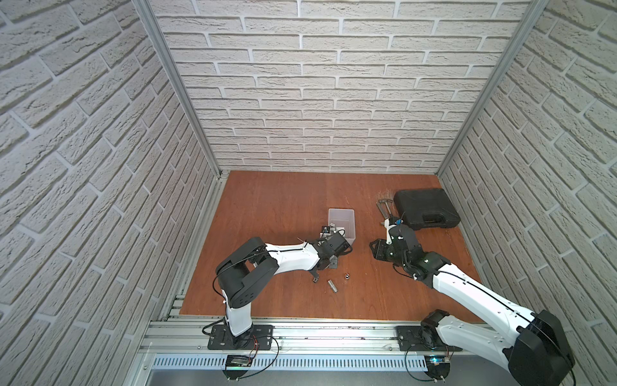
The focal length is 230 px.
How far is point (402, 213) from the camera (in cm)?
102.2
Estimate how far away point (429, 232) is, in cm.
101.6
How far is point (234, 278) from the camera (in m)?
0.483
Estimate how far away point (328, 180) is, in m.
1.207
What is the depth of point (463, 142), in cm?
107.2
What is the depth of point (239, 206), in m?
1.102
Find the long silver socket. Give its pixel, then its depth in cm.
(331, 284), 86.0 cm
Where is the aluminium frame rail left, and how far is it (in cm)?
(134, 369), 70.8 cm
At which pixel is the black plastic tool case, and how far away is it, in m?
(416, 208), 1.014 m
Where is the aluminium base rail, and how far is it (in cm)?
(345, 346), 74.8 cm
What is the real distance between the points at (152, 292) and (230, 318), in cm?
40.4
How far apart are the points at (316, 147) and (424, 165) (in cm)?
58.5
